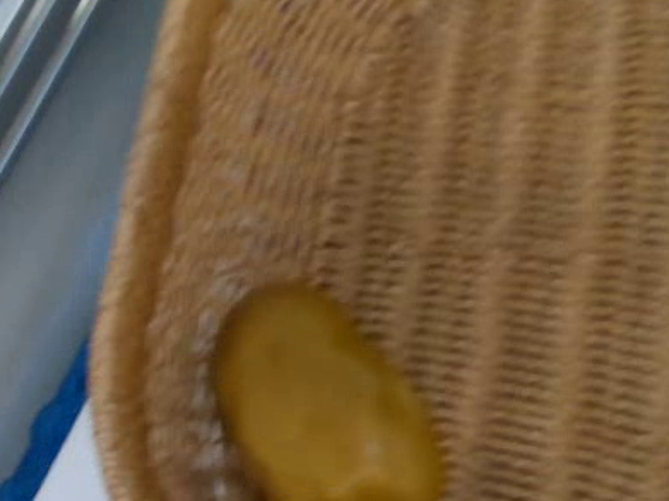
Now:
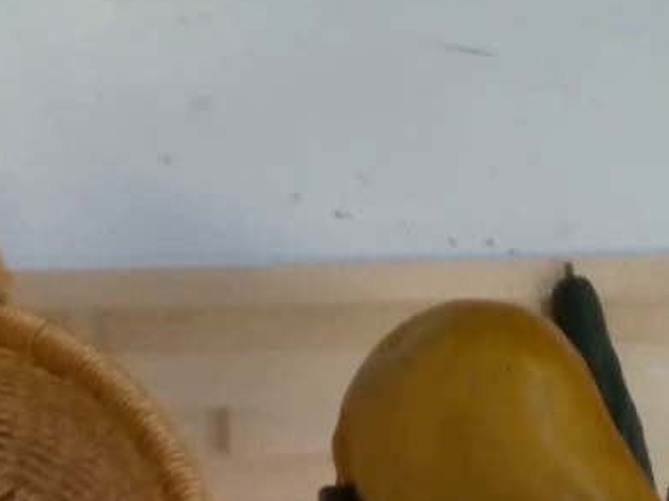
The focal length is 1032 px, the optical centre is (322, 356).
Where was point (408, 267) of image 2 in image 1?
out of view
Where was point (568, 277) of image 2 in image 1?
out of view
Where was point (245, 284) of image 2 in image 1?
out of view
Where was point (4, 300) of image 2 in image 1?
out of view
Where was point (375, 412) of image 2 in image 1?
out of view
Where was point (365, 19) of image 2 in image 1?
out of view
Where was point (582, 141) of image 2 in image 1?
out of view
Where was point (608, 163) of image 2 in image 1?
out of view
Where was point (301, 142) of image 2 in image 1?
out of view
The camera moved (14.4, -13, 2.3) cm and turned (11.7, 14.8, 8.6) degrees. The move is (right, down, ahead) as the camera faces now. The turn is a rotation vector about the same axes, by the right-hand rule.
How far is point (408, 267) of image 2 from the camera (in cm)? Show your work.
Match in image 1: out of view, so can't triangulate
Depth by eye ≈ 47.1 cm
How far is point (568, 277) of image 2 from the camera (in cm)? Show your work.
Match in image 1: out of view, so can't triangulate
Depth by eye ≈ 45.3 cm
